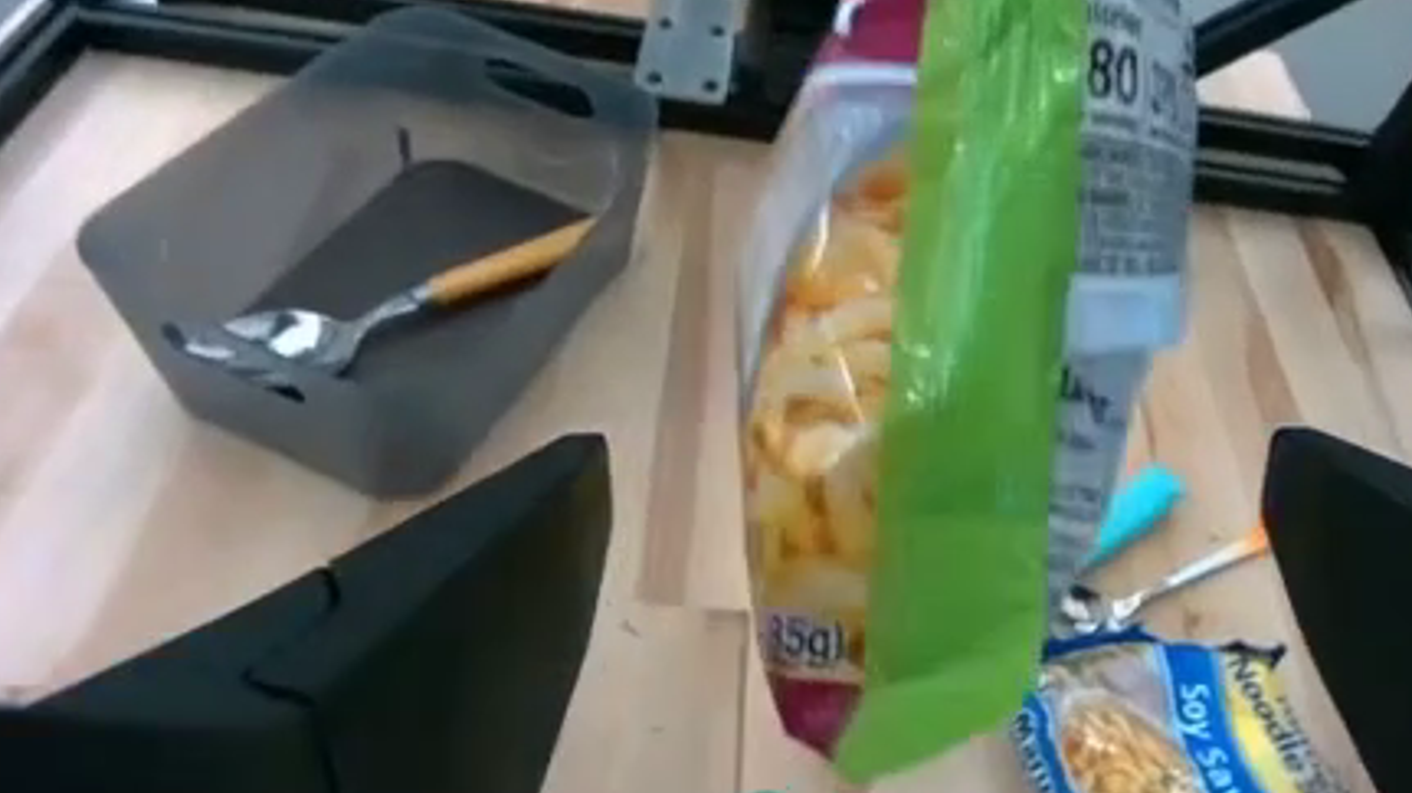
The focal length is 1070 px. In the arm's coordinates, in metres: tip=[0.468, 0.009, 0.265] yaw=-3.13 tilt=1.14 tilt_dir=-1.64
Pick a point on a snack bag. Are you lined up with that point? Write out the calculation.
Snack bag: pixel (1184, 784)
Where the gripper would land, going straight down: (945, 473)
Gap right in the picture ≈ 0.136 m
Gap up in the picture ≈ 0.059 m (measured in the arm's xy plane; from this camera angle, the point appears below the landing spot)
Picture right, in the arm's axes = (cos(yaw), sin(yaw)) = (cos(-3.13), sin(-3.13)) = (-1.000, -0.012)
Picture up, in the arm's axes = (-sin(yaw), cos(yaw)) = (0.012, -1.000)
Move = gap right · picture right + gap up · picture up = 0.136 · (-1.000, -0.012) + 0.059 · (0.012, -1.000) = (-0.135, -0.061) m
Target = tip + move = (0.468, 0.009) + (-0.135, -0.061) = (0.333, -0.052) m
Length of the move = √((-0.135)² + (-0.061)²) = 0.148 m
Lined up (within 0.02 m)? 0.148 ≥ 0.02, so no
